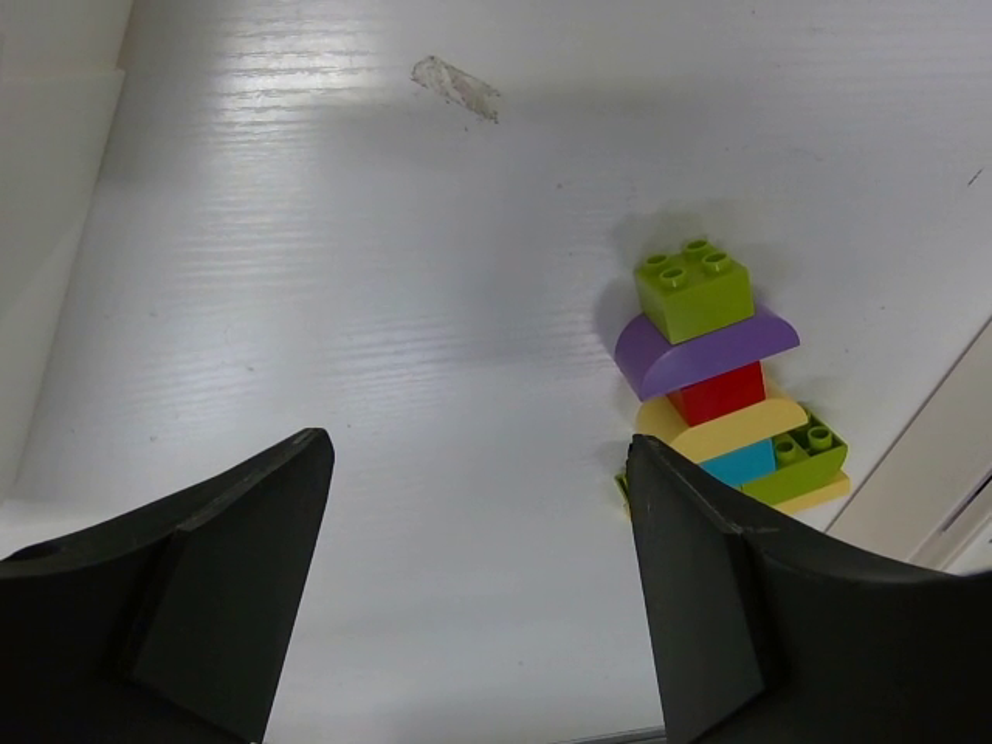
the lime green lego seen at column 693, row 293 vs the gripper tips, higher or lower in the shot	higher
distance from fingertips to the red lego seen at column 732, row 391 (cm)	13
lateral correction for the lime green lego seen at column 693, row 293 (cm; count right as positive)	7
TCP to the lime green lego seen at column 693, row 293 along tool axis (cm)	8
